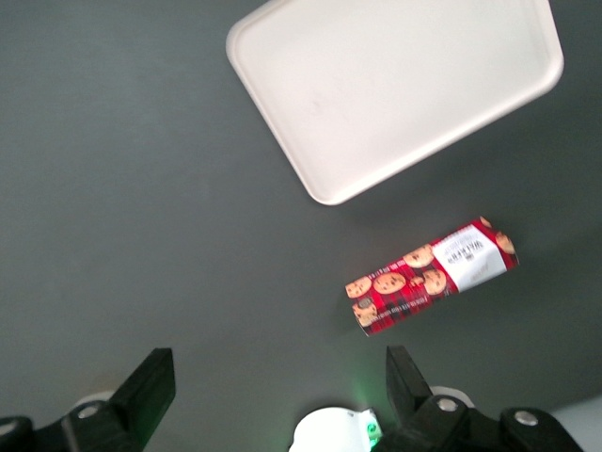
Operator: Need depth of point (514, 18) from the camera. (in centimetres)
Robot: 46.5
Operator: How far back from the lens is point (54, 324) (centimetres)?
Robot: 59.9
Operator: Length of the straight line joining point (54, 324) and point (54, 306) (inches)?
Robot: 1.4
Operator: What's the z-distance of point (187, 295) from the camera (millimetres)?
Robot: 587
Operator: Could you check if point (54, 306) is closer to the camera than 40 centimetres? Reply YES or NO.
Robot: NO
